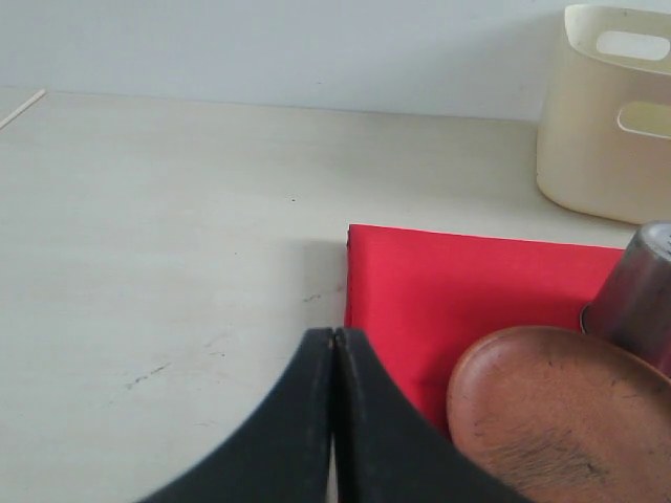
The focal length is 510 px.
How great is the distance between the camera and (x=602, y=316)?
0.340m

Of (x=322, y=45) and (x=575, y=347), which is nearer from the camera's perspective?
(x=575, y=347)

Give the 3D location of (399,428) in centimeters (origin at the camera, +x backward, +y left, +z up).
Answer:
(-7.6, -1.0, -2.9)

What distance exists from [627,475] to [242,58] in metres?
0.561

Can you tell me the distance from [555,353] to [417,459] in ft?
0.944

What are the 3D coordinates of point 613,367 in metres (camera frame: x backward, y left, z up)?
(-0.312, -0.168, -0.083)

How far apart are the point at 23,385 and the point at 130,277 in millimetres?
104

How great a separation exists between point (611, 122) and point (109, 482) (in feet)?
1.450

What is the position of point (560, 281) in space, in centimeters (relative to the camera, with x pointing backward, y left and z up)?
(-39.3, -17.2, -4.0)

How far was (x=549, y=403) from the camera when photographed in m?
0.298

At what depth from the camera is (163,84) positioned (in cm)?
65.7

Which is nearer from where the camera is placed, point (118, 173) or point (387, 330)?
point (387, 330)

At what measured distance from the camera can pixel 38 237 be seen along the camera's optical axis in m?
0.427

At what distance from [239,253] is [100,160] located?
0.216m

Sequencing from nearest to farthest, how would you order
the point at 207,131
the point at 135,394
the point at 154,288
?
the point at 135,394, the point at 154,288, the point at 207,131

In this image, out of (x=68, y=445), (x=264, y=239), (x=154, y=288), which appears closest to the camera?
(x=68, y=445)

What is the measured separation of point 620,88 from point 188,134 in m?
0.432

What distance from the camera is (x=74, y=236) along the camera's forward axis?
430mm

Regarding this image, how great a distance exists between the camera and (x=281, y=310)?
37.2 cm

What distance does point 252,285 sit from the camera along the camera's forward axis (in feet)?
1.285

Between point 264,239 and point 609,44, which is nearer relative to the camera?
point 264,239

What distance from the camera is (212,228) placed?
448 mm

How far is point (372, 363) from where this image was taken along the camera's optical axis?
0.098 metres
